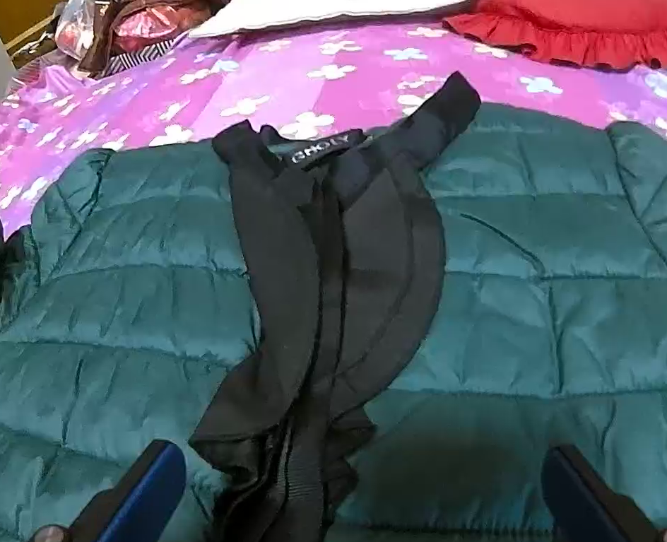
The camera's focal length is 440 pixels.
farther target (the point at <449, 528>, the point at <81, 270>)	the point at <81, 270>
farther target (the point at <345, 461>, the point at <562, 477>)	the point at <345, 461>
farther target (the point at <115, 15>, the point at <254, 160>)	the point at <115, 15>
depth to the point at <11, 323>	20.7 centimetres
